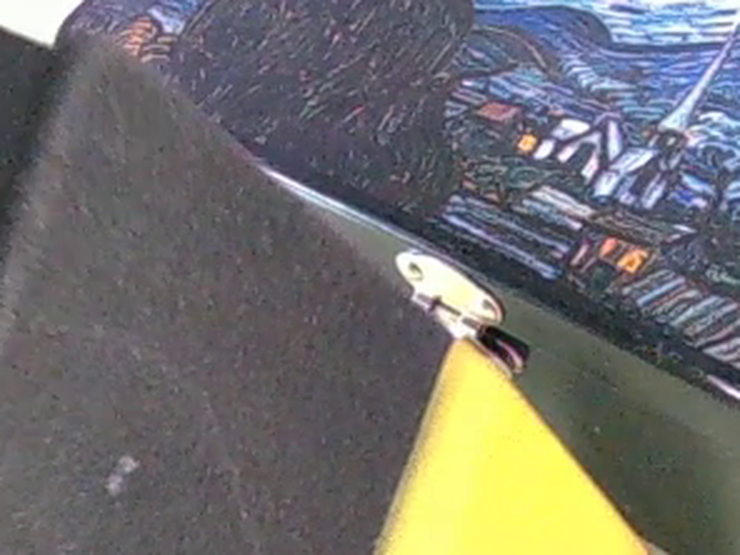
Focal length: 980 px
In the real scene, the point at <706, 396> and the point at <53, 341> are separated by 115 mm, point to point.
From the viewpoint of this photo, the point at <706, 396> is 151 mm away.
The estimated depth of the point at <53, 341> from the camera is 61 mm.
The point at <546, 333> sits 170 mm from the camera.
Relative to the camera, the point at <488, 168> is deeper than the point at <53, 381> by 121 mm.
